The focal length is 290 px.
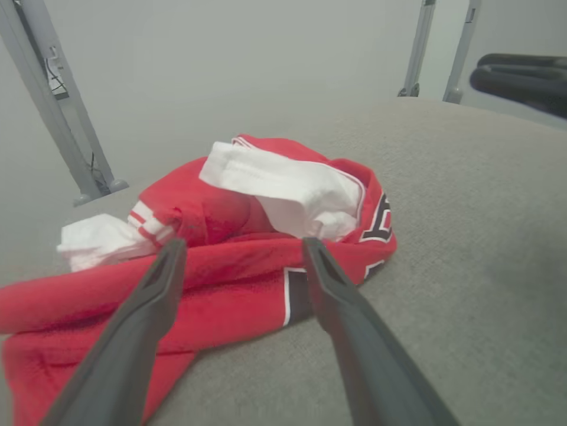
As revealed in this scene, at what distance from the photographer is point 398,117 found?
18.54 inches

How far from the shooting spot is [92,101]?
0.474 meters

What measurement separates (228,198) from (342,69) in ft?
2.488

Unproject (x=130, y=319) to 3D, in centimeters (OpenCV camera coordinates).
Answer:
(-3.6, 2.5, 6.6)

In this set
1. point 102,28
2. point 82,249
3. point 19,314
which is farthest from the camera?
point 102,28

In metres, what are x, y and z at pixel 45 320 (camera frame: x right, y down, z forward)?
(-0.114, 0.052, 0.127)

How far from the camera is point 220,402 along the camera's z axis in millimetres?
146

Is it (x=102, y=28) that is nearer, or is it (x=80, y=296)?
(x=80, y=296)

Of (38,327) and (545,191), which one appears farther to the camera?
(545,191)

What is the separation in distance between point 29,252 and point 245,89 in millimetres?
538

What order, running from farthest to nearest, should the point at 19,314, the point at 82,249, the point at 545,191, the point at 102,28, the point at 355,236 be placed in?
1. the point at 102,28
2. the point at 545,191
3. the point at 355,236
4. the point at 82,249
5. the point at 19,314

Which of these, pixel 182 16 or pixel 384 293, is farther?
pixel 182 16

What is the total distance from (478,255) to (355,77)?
749 millimetres

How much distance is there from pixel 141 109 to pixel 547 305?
612 mm

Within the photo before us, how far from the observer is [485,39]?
0.932 meters

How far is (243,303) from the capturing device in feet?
0.541

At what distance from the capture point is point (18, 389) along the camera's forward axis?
11.8cm

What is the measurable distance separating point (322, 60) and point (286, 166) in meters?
0.681

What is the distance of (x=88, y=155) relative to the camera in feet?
1.699

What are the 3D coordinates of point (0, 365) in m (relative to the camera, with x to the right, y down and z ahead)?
(-0.172, 0.094, 0.155)

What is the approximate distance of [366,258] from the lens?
0.185 meters

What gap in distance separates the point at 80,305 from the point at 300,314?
11.6cm

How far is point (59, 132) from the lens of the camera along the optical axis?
46.1cm
